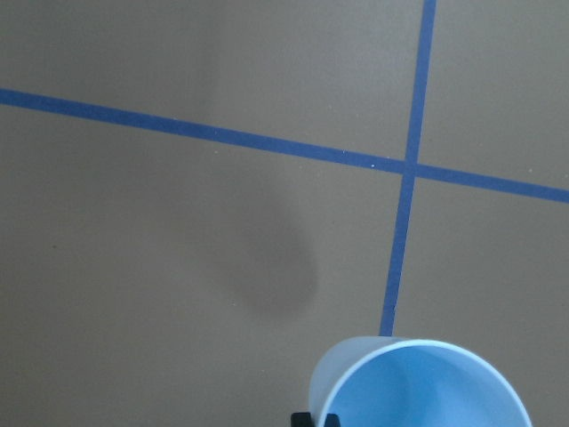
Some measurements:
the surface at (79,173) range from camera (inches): 10.7
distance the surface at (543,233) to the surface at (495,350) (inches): 3.9
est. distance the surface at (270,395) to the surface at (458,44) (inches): 11.5
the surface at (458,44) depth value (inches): 12.2
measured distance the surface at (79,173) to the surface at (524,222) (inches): 12.8
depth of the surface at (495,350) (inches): 12.5
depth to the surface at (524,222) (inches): 12.6
